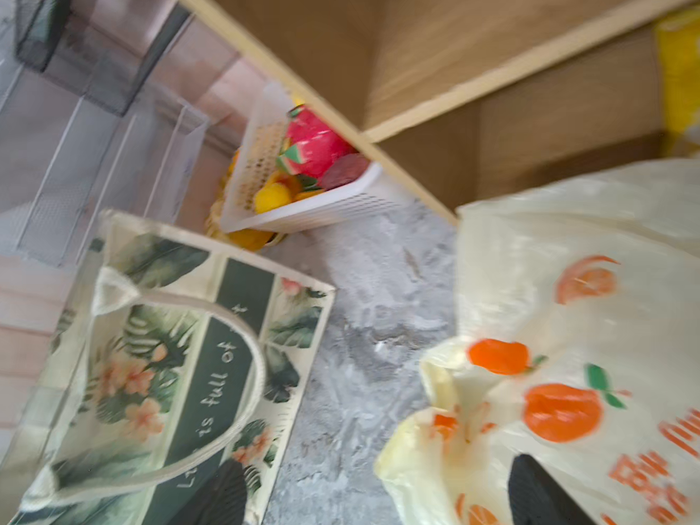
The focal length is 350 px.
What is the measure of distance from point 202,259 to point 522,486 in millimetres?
360

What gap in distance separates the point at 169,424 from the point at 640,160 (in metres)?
0.47

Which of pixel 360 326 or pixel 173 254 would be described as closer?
pixel 173 254

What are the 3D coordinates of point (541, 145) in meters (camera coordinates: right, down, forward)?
(0.167, -0.096, 0.300)

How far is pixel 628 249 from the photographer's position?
0.545 feet

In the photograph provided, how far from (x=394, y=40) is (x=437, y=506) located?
281 millimetres

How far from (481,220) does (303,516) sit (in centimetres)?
36.2

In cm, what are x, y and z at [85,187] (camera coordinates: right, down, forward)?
(-42.6, -11.3, 60.8)

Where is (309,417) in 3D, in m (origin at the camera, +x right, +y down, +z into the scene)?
(-0.049, 0.181, 0.439)

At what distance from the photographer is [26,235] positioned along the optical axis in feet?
1.85

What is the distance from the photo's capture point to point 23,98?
1.819 feet

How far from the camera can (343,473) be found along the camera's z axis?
37.2cm

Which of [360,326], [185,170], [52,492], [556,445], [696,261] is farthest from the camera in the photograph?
[185,170]

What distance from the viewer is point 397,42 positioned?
0.761 feet

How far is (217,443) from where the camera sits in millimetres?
384

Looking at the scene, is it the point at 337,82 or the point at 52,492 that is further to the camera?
the point at 52,492

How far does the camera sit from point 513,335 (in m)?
0.21

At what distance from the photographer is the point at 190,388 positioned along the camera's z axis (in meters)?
0.38

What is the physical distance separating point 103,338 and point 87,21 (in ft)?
1.75

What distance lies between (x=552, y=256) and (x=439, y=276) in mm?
172

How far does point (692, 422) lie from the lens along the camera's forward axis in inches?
5.51

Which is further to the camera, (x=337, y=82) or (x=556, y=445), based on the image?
(x=337, y=82)

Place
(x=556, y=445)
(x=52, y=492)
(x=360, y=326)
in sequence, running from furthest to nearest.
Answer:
(x=360, y=326)
(x=52, y=492)
(x=556, y=445)
